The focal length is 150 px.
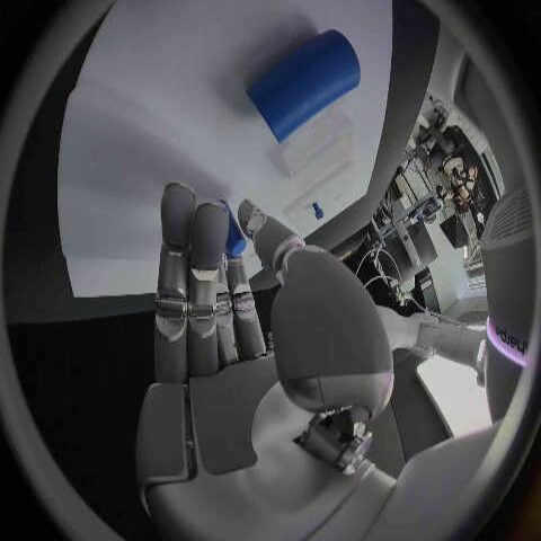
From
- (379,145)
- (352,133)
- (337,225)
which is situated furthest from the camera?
(337,225)

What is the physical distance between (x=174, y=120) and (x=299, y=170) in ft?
0.42

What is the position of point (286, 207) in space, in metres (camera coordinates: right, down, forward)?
(0.029, -0.070, 0.207)

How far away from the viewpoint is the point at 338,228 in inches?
16.70

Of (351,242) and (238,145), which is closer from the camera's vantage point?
(238,145)

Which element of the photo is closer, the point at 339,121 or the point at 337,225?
the point at 339,121

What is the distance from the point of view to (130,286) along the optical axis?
168mm

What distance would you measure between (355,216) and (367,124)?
0.34 m

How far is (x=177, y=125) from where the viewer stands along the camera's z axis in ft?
0.22

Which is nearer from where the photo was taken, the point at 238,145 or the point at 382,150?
the point at 238,145

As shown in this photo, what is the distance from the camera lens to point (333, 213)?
11.66 inches

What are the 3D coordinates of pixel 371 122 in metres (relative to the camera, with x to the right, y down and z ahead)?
(0.119, -0.134, 0.115)

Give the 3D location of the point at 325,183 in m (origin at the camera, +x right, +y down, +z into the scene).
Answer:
(0.082, -0.096, 0.188)

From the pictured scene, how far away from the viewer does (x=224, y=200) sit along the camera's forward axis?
5.56 inches

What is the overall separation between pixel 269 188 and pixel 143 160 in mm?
124

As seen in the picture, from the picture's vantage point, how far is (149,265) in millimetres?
159

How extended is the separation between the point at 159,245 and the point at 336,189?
0.837ft

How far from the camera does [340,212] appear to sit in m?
0.33

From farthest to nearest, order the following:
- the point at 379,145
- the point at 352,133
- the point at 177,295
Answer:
the point at 379,145 → the point at 352,133 → the point at 177,295

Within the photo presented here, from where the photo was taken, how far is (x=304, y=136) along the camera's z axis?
11.2cm

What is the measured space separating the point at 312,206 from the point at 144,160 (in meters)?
0.22

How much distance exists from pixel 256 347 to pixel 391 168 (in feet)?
1.21

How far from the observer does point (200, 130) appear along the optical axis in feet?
0.25
